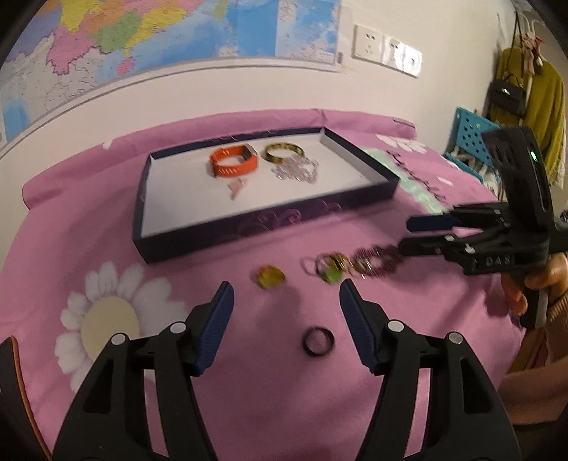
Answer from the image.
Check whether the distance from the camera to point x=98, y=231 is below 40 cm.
yes
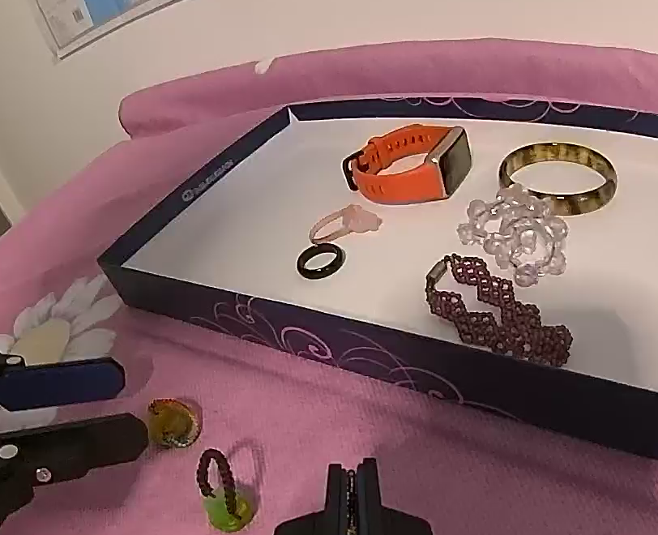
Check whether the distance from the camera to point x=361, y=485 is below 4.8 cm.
no
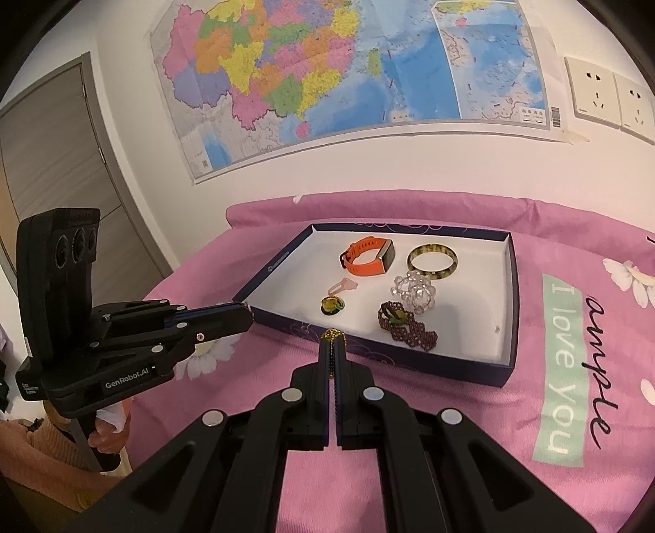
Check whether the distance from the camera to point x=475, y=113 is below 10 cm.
no
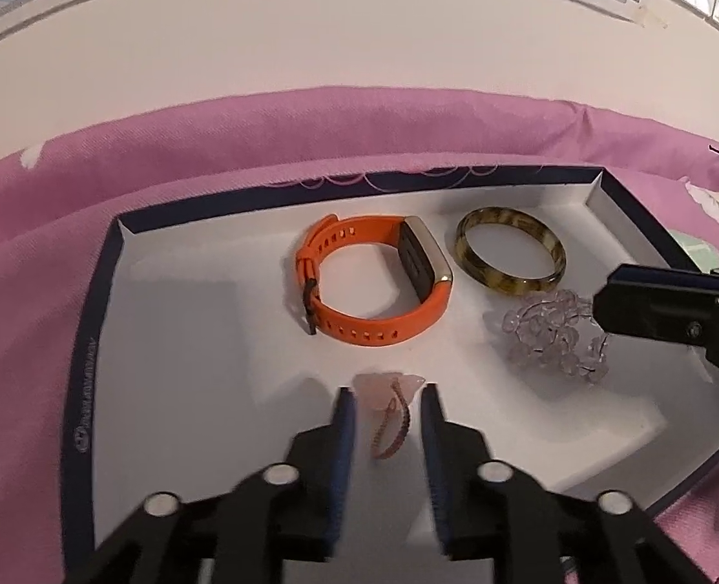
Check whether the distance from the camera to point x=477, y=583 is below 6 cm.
no
